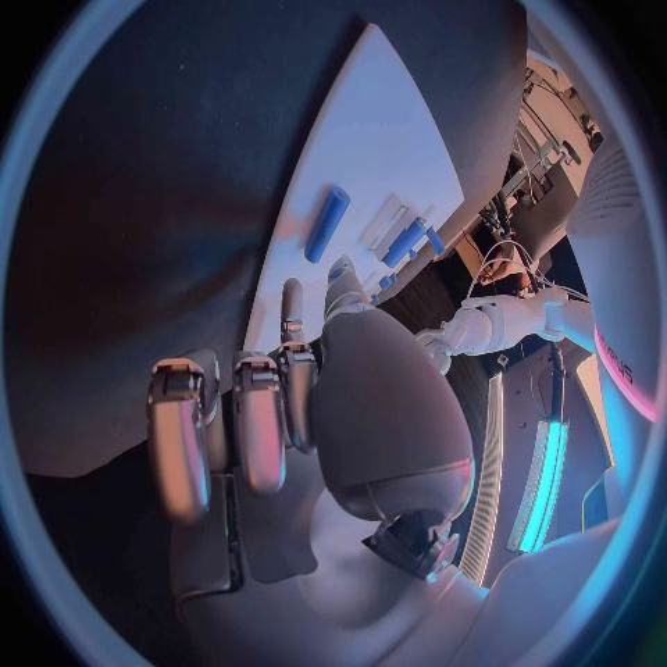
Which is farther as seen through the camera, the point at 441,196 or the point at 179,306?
the point at 441,196

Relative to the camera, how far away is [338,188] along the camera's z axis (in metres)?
0.105

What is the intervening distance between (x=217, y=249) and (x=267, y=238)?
0.114 ft

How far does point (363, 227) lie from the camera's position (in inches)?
6.83

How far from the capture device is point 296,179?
88 millimetres

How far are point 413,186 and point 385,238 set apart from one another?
0.180 ft

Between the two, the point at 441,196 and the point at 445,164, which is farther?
the point at 441,196

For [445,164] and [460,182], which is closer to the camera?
[445,164]

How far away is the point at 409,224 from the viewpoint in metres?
0.181

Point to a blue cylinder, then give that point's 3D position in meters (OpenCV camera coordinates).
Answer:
[328,224], at (0.000, -0.057, 0.114)

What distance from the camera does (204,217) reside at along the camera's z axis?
0.076 metres

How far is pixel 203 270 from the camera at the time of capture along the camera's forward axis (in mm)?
100

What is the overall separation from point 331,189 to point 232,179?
58 millimetres

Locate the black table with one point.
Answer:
(125, 209)

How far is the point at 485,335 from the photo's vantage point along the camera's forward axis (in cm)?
33.4

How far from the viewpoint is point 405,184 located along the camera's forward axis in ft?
0.486

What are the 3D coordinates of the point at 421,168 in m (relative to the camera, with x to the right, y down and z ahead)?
(0.090, -0.128, 0.141)

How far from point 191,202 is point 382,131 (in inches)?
4.48

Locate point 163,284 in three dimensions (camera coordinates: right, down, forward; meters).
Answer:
(-0.097, -0.023, 0.083)

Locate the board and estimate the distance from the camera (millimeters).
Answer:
(367, 125), 81 millimeters
